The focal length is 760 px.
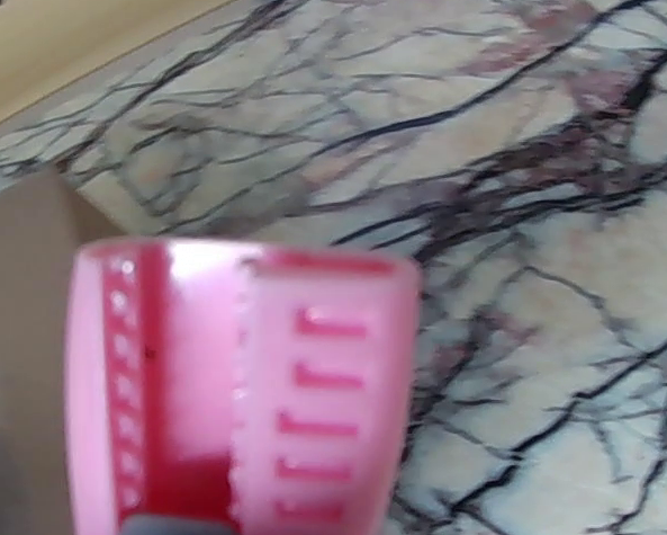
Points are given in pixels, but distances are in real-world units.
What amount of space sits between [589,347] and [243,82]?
271 mm

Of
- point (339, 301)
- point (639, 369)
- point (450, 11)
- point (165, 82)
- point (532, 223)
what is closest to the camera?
point (339, 301)

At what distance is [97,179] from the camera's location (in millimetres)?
485

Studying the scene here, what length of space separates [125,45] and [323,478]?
531 mm

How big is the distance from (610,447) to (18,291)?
0.252 meters

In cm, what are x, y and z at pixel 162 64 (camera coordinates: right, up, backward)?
(-11.7, 14.2, -50.6)

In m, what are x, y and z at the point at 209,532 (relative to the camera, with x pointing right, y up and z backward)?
(-0.012, -0.027, -0.072)

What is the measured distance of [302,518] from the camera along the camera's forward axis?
7.1 centimetres

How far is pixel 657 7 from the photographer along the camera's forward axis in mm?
385

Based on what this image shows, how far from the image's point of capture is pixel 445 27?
1.412ft

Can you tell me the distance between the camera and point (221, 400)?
0.070 meters

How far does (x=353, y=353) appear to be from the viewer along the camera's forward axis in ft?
0.220

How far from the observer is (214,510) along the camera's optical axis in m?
0.073

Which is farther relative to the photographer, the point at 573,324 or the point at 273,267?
the point at 573,324

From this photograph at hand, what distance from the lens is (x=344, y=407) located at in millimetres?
68

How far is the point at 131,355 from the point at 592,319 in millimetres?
304

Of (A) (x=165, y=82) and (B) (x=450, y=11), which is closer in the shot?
(B) (x=450, y=11)

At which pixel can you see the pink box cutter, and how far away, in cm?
[240,418], 6.8 cm
